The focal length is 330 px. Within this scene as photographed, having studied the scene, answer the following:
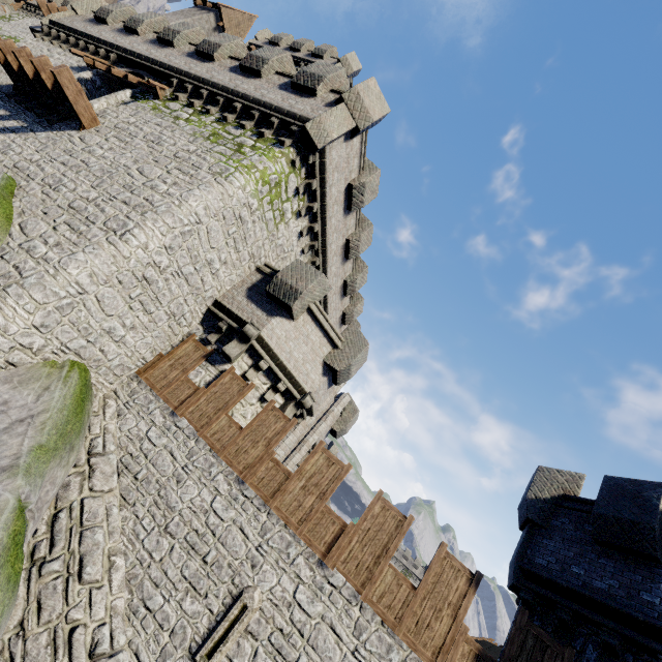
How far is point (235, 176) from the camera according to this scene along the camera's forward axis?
34.7ft

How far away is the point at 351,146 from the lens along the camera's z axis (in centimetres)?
1323

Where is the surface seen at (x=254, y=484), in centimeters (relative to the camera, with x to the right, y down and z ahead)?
(-208, 420, 905)

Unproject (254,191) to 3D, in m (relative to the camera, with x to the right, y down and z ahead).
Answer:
(-2.54, -4.64, 11.04)

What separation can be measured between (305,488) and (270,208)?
9374 millimetres

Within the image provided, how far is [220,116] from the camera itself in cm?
1284

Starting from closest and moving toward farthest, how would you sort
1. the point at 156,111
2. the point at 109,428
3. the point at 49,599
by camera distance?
the point at 49,599 → the point at 109,428 → the point at 156,111

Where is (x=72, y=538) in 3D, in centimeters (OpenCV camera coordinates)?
(-627, 504, 805)

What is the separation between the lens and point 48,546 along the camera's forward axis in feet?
25.9

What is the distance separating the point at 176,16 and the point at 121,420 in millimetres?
36016

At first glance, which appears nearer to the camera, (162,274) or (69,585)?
(69,585)

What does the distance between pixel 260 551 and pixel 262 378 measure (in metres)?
5.41

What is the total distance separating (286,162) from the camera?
38.0ft

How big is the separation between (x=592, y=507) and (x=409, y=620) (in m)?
6.23

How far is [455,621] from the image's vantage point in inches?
292

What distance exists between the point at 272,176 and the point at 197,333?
20.1 feet

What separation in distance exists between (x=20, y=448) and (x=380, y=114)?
48.7ft

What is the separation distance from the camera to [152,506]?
878 cm

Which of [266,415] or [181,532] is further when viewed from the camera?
[266,415]

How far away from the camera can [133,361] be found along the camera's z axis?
1078 centimetres

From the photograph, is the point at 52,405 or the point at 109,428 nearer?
the point at 52,405

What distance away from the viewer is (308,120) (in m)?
11.6

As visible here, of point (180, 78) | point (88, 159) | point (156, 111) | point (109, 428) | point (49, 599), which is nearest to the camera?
point (49, 599)
